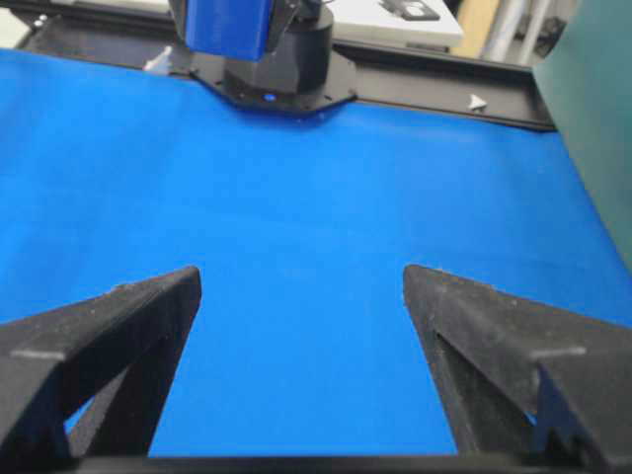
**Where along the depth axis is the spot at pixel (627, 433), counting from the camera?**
approx. 7.8 cm

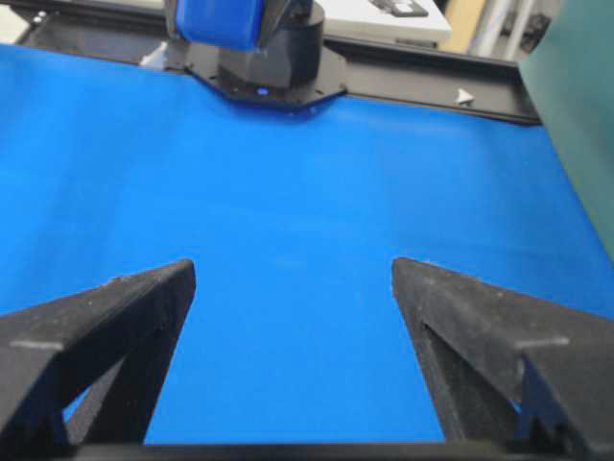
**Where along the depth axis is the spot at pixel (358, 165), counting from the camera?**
approx. 66.9 cm

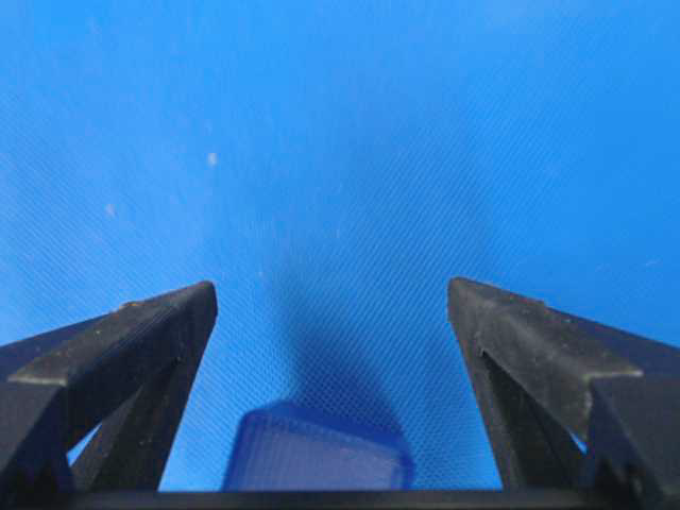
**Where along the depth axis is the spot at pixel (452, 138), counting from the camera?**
approx. 19.5 cm

